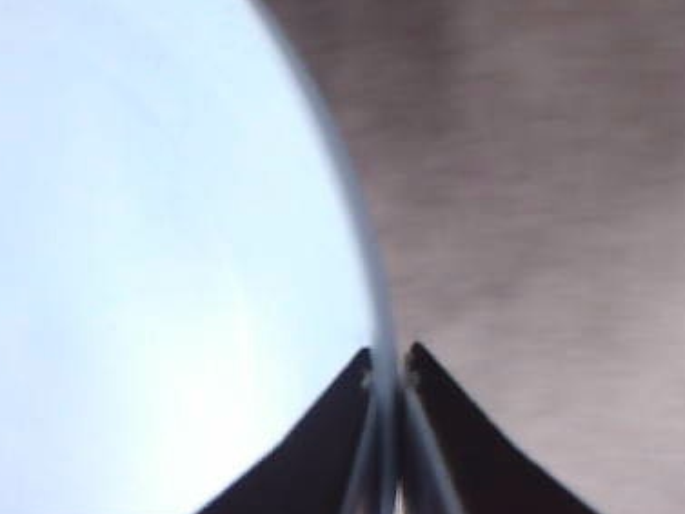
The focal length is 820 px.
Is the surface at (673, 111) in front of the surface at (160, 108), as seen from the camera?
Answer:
no
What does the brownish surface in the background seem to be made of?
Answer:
The material cannot be determined with certainty, although the faint streaks may suggest wood.
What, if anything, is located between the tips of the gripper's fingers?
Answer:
The rim of a pale, rounded object lies between the tips of the gripper's fingers.
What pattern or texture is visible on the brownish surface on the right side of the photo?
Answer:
The surface has a mottled, blurry texture with faint lighter and darker patches.
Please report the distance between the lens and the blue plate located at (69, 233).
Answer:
18.1 cm
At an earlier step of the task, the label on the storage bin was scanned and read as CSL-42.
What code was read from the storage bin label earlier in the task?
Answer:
The code read from the storage bin label was CSL-42.
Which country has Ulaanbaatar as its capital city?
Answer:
Ulaanbaatar is the capital city of Mongolia.
